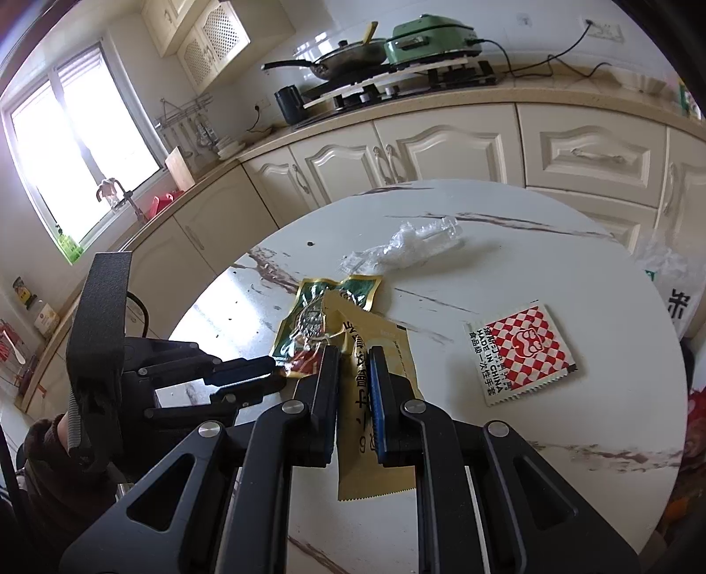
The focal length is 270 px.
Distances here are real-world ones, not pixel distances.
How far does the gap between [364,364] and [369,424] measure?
1.03 inches

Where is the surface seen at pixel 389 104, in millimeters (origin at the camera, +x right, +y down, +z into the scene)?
(104, -475, 607)

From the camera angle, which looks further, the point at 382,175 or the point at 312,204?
the point at 312,204

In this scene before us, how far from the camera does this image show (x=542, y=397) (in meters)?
0.122

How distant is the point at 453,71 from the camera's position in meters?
0.644

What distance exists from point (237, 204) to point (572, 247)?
131.9 cm

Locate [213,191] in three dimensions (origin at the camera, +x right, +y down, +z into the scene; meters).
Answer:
(-0.631, -0.428, 1.098)

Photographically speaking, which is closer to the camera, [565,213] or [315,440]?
[315,440]

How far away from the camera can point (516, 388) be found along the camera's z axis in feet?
0.437

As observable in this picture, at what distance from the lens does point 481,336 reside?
17.0 centimetres

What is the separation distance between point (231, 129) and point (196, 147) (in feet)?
0.952

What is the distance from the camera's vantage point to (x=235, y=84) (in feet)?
4.694

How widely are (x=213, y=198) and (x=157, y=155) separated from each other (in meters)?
0.790

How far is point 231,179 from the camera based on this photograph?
115.6 centimetres

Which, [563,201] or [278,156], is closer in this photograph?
[563,201]

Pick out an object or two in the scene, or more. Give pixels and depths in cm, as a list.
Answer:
- red checked sachet [521,353]: 14.7 cm
- yellow packet [375,335]: 13.0 cm

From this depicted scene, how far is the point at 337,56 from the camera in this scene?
689 mm

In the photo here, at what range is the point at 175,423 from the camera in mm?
103
